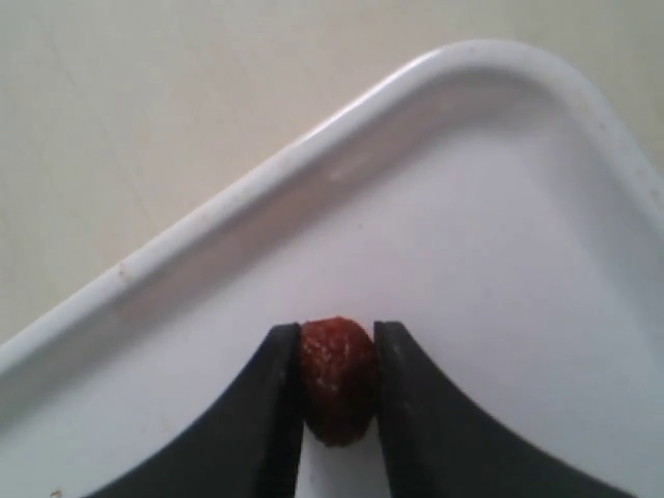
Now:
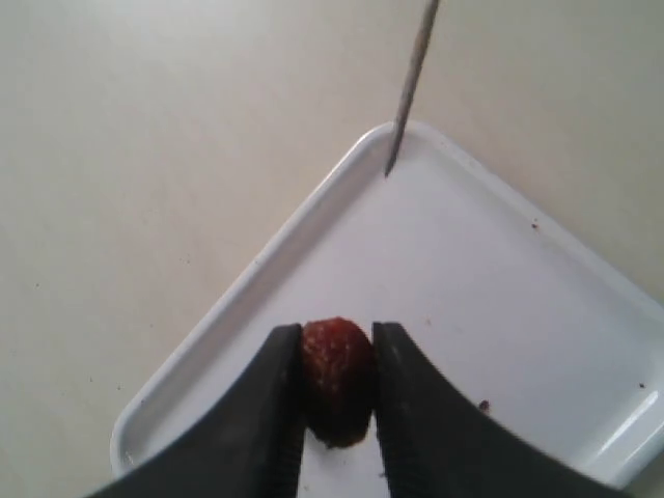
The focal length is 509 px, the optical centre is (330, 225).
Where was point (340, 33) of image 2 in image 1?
out of view
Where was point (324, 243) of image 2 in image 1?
[257, 270]
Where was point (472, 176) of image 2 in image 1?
[616, 218]
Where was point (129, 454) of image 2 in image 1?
out of view
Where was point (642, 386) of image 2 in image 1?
out of view
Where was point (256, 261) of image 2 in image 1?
[102, 277]
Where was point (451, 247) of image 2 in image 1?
[526, 356]
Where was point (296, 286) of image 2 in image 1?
[179, 343]
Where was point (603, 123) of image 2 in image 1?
out of view
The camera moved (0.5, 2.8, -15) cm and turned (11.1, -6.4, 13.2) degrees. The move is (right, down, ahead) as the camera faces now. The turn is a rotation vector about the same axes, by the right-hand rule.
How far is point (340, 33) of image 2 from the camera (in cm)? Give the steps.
In image 1: out of view, so can't triangulate
Depth by eye ≈ 28.6 cm
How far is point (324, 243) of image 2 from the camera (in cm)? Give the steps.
In image 1: (257, 270)
Lens distortion: small
Corrected for the turn = (257, 270) rotated by (-11.1, 6.4, -13.2) degrees = (336, 380)
Disparity in y = 380 - 243 = 137 px
Pixels from centre = 380 - 225 = 155 px
Depth = (focal length · move down - pixels from centre · move ahead) / disparity = (509 · 2.8 - 155 · (-15)) / 137 = (1425.2 - (-2325)) / 137 = 3750.2 / 137 = 27.4 cm
